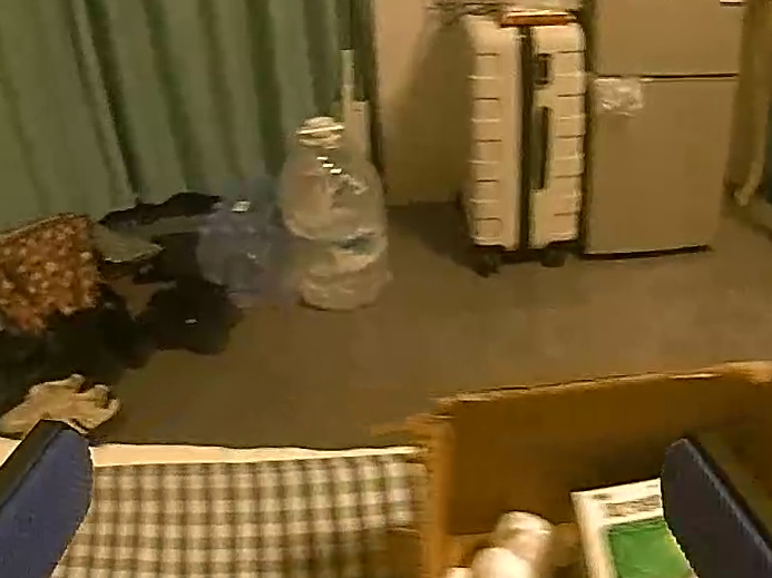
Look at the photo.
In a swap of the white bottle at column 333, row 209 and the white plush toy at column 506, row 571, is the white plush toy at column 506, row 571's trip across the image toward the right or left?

Left.

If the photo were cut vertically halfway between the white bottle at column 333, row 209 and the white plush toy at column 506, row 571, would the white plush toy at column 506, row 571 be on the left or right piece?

Right.

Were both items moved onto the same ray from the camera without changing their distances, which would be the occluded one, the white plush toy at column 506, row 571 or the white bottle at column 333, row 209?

The white bottle.

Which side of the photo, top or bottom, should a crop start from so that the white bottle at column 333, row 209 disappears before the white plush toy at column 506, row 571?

Top.

